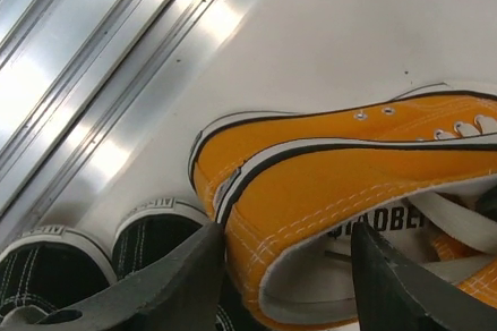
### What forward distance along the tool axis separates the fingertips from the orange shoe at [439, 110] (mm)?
126

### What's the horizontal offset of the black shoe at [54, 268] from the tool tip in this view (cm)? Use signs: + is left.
12.7

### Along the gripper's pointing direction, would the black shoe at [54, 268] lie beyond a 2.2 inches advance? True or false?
false

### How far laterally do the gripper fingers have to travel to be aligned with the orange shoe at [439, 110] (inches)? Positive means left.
-3.7

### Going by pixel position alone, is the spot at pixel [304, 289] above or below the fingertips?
below

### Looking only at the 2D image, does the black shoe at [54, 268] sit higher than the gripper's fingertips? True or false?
false

